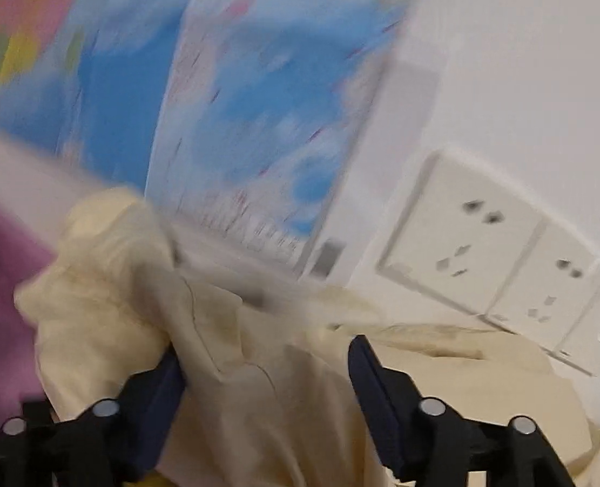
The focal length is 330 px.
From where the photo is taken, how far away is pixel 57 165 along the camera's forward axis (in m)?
0.22

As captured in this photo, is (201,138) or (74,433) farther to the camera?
(201,138)

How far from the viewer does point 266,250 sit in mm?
213

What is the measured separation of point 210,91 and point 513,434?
217 millimetres

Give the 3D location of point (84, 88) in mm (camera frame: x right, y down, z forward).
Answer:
(-160, -123, 195)

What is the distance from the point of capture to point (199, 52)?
175 mm

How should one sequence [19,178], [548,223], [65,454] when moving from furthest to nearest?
[19,178] → [548,223] → [65,454]

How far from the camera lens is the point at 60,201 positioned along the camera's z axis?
0.23 metres

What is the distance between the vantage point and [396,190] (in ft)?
0.60

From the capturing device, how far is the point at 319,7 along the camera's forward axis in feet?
0.50

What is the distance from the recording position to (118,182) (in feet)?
0.72

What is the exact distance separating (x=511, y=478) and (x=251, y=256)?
19.0 cm

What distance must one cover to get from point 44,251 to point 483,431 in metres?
0.35

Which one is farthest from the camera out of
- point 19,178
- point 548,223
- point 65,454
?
point 19,178

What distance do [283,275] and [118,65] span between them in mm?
191

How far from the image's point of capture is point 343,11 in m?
0.15

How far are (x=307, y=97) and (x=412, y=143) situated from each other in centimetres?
6.4

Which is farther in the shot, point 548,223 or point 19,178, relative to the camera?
point 19,178

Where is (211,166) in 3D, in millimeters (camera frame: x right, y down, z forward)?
(-55, -49, 201)

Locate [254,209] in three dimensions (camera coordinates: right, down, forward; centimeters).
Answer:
(-2.8, -2.1, 20.5)

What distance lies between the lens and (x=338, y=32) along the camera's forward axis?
158 mm

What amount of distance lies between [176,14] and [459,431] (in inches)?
9.81
